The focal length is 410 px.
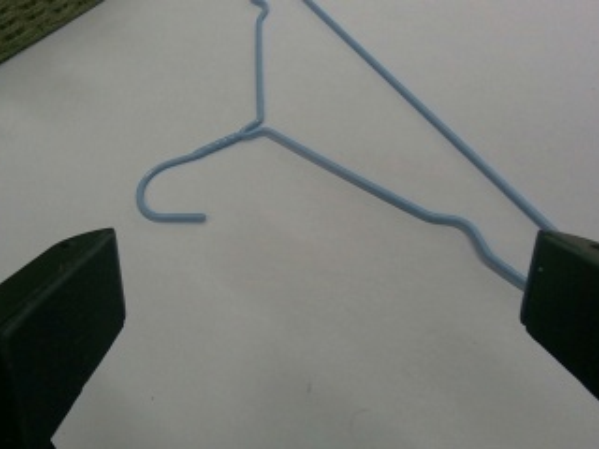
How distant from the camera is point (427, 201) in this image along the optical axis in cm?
24.3

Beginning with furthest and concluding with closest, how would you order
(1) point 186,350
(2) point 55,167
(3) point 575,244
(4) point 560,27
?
(4) point 560,27 → (2) point 55,167 → (1) point 186,350 → (3) point 575,244

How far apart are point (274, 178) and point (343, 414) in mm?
145

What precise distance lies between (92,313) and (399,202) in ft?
0.638

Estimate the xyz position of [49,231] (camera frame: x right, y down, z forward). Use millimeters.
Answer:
(-166, 4, 260)

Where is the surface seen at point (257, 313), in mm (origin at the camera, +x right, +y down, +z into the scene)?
(-23, 48, 218)

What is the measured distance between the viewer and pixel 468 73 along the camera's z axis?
295mm

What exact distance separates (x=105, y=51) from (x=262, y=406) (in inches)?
13.17

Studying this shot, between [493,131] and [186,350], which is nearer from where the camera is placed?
[186,350]

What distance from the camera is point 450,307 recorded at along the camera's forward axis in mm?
209

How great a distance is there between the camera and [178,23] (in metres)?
0.370

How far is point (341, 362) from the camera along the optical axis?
20.0 centimetres

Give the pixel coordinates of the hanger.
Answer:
(334, 167)

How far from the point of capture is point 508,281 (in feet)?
0.700

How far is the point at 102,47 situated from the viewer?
0.363 meters

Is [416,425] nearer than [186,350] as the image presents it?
Yes

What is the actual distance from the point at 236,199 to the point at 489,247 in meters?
0.150

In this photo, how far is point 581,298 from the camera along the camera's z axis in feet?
0.261
